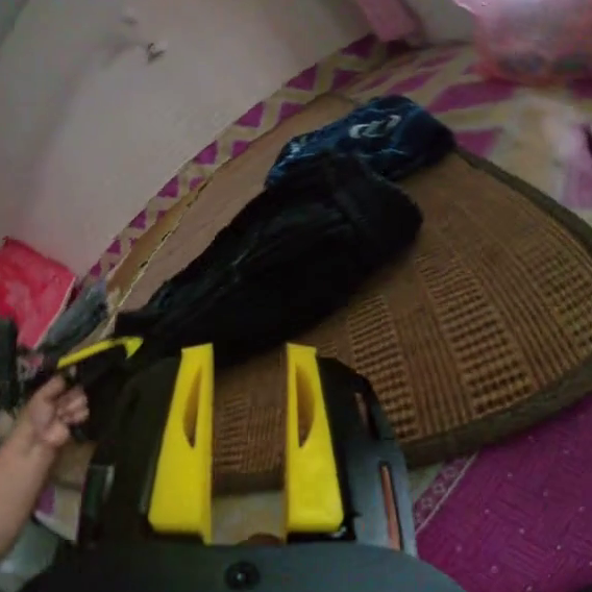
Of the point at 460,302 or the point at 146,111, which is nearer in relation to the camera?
the point at 460,302

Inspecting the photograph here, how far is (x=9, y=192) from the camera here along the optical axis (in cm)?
187.8

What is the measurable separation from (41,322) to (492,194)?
3219 millimetres

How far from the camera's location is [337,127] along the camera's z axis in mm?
556

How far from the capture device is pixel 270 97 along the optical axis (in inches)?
69.81

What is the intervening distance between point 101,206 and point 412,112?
8.507 ft

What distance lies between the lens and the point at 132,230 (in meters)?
2.335

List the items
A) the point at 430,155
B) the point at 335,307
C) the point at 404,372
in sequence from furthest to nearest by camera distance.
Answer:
the point at 430,155 > the point at 335,307 > the point at 404,372

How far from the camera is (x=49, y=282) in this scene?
2.324 metres

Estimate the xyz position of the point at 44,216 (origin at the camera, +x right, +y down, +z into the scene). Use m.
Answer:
(-2.304, -0.873, 2.113)

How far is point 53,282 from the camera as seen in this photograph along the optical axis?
2.359 meters

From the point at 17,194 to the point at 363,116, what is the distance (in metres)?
3.092

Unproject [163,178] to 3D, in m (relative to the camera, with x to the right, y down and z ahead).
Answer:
(-0.996, -0.952, 2.096)

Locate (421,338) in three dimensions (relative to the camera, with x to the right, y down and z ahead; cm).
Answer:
(9.9, 3.0, 22.3)

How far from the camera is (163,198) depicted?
218.4cm

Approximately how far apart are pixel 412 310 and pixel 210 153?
2.162 metres

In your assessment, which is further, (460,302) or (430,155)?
(430,155)

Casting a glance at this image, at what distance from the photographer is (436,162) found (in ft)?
1.257

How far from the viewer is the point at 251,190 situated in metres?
0.917

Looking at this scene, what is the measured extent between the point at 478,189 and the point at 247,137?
6.485 feet

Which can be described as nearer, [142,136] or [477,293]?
[477,293]

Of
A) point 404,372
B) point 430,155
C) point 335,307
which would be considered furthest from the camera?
point 430,155

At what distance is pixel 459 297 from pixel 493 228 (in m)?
0.085
